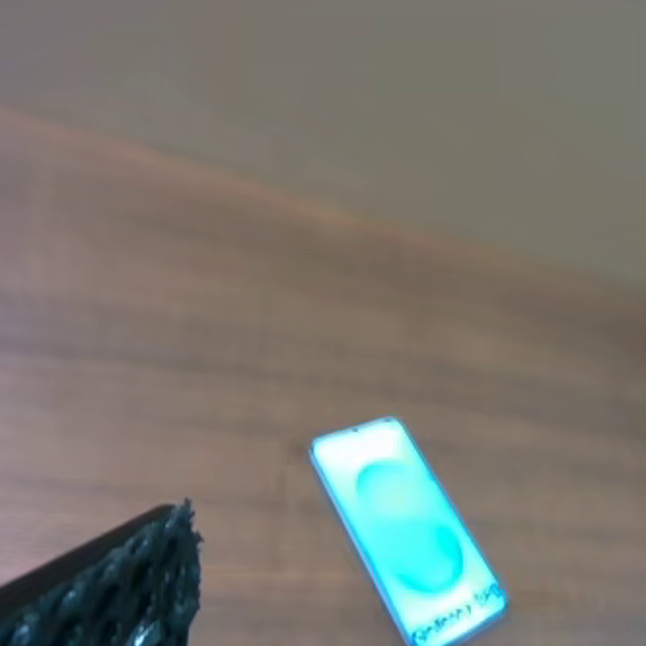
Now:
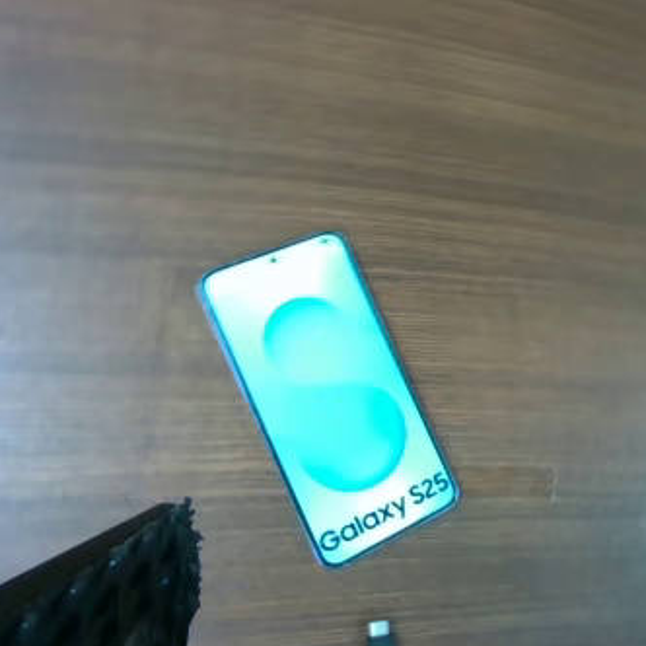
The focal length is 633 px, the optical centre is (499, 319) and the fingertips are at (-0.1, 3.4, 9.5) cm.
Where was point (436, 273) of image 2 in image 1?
[464, 451]
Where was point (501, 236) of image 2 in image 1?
[501, 432]
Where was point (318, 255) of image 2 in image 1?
[386, 430]
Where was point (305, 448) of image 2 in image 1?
[392, 561]
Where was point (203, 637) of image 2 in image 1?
out of view
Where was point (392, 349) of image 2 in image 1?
[447, 497]
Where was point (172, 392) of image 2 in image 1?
[291, 524]
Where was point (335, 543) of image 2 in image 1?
[424, 634]
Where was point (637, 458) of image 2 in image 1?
[629, 587]
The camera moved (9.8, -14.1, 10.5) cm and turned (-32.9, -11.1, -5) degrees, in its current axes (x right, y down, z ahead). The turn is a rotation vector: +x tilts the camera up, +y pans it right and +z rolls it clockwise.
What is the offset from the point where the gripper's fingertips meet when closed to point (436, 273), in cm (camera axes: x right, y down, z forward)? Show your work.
In image 1: (464, 451)
Lens distortion: small
Corrected for the turn = (464, 451) rotated by (32.9, 11.1, 5) degrees = (597, 75)
Disparity in y = 75 - 273 = -198 px
Pixels from centre = 75 - 319 = -244 px
Depth = (focal length * move down - pixels from centre * move ahead) / disparity = (633 * (-14.1) - (-244) * 10.5) / (-198) = (-8925.3 - (-2562)) / (-198) = -6363.3 / (-198) = 32.1 cm
Right of the camera = (x - centre x) * depth / focal length = (436 - 499) * 32.1 / 633 = -3.2 cm
Down from the camera = (y - centre y) * depth / focal length = (273 - 319) * 32.1 / 633 = -2.3 cm
From the fingertips = (right, down, depth) - fingertips = (-3.2, -2.3, 32.1) - (-0.1, 3.4, 9.5) = (-3.1, -5.7, 22.6) cm
Between the fingers? no
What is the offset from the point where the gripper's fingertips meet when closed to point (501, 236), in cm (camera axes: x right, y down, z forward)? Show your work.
In image 1: (501, 432)
Lens distortion: small
Corrected for the turn = (501, 432) rotated by (32.9, 11.1, 5) degrees = (640, 57)
Disparity in y = 57 - 236 = -179 px
Pixels from centre = 57 - 319 = -262 px
Depth = (focal length * move down - pixels from centre * move ahead) / disparity = (633 * (-14.1) - (-262) * 10.5) / (-179) = (-8925.3 - (-2751)) / (-179) = -6174.3 / (-179) = 34.5 cm
Right of the camera = (x - centre x) * depth / focal length = (501 - 499) * 34.5 / 633 = 0.1 cm
Down from the camera = (y - centre y) * depth / focal length = (236 - 319) * 34.5 / 633 = -4.5 cm
From the fingertips = (right, down, depth) - fingertips = (0.1, -4.5, 34.5) - (-0.1, 3.4, 9.5) = (0.2, -7.9, 25.0) cm
Between the fingers? no
